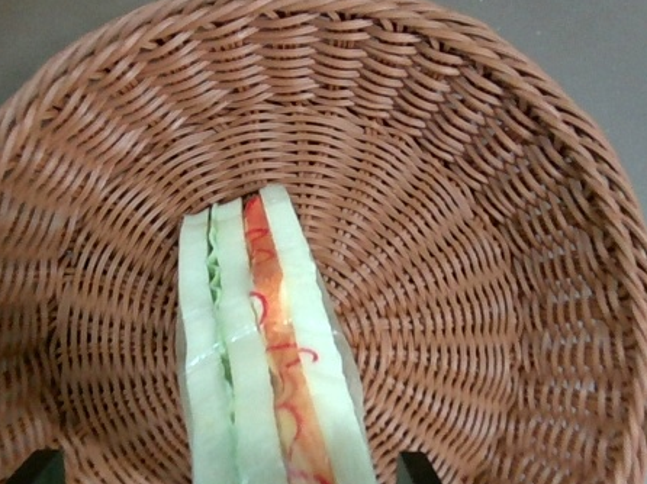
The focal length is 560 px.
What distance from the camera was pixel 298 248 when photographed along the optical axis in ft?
0.693

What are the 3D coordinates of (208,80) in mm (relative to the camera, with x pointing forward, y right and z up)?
(241, -49, 69)

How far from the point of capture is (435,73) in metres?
0.240

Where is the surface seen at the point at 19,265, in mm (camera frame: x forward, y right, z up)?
(222, -126, -10)

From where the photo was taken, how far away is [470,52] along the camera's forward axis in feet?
0.746

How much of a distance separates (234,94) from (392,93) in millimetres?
69

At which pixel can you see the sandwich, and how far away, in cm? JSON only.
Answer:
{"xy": [266, 389], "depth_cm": 16.9}

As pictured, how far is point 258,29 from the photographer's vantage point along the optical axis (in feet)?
0.749

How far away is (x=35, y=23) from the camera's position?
25.9 cm

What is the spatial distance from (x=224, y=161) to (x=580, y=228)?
15.4 cm

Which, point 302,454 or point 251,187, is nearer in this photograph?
point 302,454

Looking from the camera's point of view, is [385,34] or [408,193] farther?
[408,193]

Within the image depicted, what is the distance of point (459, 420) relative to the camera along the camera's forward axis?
25.8cm

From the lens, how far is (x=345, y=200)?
10.19 inches

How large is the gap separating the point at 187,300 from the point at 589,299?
166 mm

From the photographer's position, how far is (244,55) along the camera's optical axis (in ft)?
0.769

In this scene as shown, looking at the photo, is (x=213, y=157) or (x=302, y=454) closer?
(x=302, y=454)

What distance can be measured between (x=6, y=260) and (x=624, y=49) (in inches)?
12.20

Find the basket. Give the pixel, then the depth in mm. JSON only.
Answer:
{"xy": [505, 215], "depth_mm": 266}
